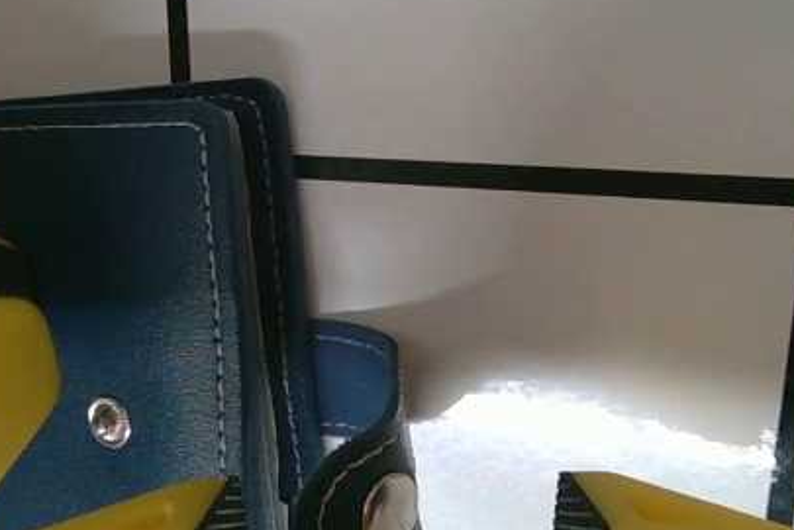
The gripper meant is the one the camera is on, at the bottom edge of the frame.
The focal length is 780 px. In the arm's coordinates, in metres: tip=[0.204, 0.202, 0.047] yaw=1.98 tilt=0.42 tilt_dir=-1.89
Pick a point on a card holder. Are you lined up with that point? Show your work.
Card holder: at (144, 203)
Going straight down, the gripper lands at: (468, 395)
Gap right in the picture ~ -0.045 m
Gap up in the picture ~ 0.035 m
Picture right, in the arm's axes = (cos(yaw), sin(yaw)) = (cos(1.98), sin(1.98)) = (-0.398, 0.917)
Picture up, in the arm's axes = (-sin(yaw), cos(yaw)) = (-0.917, -0.398)
Move = gap right * picture right + gap up * picture up = -0.045 * (-0.398, 0.917) + 0.035 * (-0.917, -0.398) = (-0.014, -0.055) m
New position = tip + move = (0.204, 0.202) + (-0.014, -0.055) = (0.190, 0.147) m
Distance to move = sqrt((-0.014)**2 + (-0.055)**2) = 0.057 m
Lined up (within 0.02 m)? 0.057 >= 0.02, so no
